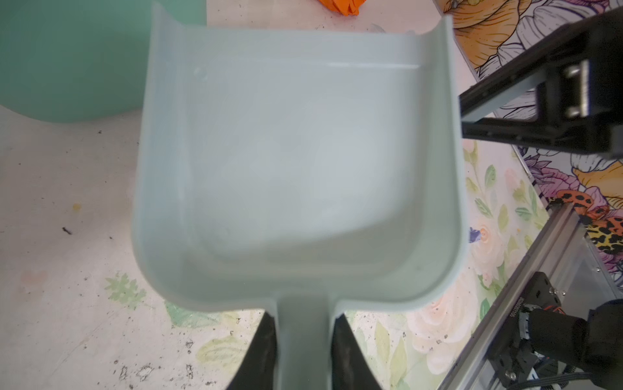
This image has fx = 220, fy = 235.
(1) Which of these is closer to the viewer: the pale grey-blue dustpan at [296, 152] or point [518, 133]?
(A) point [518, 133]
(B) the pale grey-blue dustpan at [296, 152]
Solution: B
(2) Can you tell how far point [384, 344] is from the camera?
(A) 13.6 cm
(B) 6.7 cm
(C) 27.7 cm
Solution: C
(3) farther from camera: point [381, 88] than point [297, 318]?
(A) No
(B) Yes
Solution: B
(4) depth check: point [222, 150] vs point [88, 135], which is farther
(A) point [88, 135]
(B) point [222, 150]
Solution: A
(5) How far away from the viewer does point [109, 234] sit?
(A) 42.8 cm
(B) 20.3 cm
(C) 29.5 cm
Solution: B
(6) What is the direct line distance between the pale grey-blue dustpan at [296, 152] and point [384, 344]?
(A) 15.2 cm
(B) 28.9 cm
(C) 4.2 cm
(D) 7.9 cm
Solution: B
